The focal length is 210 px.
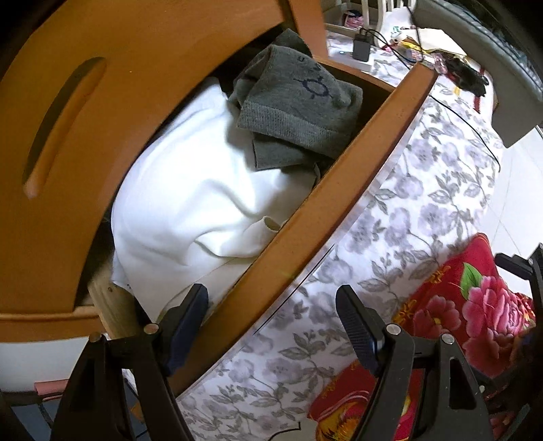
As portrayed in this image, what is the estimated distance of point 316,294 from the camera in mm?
340

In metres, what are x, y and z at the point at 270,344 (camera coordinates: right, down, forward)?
(0.000, 0.206, 0.347)

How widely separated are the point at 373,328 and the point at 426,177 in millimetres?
381

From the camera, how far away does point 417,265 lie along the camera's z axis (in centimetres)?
29.6

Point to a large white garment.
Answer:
(189, 203)

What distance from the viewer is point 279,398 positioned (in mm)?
324

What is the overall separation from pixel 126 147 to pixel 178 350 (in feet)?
0.46

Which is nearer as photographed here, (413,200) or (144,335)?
(144,335)

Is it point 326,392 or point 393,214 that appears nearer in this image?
point 326,392

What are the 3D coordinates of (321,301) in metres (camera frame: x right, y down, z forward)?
(0.087, 0.116, 0.336)

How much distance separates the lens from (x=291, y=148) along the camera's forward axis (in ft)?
0.44

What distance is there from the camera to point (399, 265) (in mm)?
307

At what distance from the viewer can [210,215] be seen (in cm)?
13.1

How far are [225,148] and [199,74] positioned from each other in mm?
68

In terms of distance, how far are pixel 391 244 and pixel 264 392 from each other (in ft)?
1.24

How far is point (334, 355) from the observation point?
0.31m

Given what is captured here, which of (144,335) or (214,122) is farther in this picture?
(214,122)

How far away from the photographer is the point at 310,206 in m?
0.09
